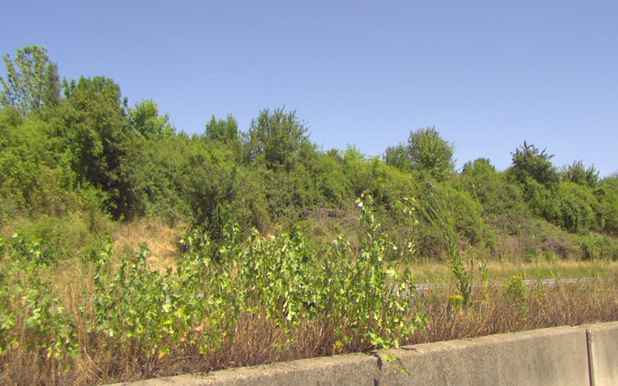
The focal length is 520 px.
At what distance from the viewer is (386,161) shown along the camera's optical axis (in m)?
44.3

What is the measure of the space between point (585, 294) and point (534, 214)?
147 ft

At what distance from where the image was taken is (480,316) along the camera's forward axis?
12.9 feet

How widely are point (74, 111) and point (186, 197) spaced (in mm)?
7999

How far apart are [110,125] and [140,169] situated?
3.06 meters

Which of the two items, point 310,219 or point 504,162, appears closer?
point 310,219

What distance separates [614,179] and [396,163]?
2924 centimetres

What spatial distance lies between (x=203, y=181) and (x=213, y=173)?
949 mm

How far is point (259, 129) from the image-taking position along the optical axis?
34324 mm

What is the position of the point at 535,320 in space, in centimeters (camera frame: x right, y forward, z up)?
(186, 429, -102)

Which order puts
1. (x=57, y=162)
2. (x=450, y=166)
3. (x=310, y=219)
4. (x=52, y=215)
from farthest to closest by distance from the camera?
(x=450, y=166), (x=310, y=219), (x=57, y=162), (x=52, y=215)

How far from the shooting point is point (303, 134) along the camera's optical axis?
121 feet

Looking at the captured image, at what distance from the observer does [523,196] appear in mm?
47328

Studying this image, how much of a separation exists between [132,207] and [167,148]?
4.88m

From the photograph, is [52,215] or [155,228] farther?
[155,228]

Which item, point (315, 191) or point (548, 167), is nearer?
point (315, 191)

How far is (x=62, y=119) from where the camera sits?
27054 millimetres

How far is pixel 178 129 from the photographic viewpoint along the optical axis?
38312 millimetres

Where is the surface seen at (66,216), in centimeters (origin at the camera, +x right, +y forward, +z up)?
(-1164, 2413, -105)

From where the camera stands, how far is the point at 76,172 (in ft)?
84.8

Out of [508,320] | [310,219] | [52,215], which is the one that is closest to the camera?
[508,320]

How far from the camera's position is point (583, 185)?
50.7 meters

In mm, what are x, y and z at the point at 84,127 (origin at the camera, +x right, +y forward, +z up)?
(-11202, 25417, 3169)
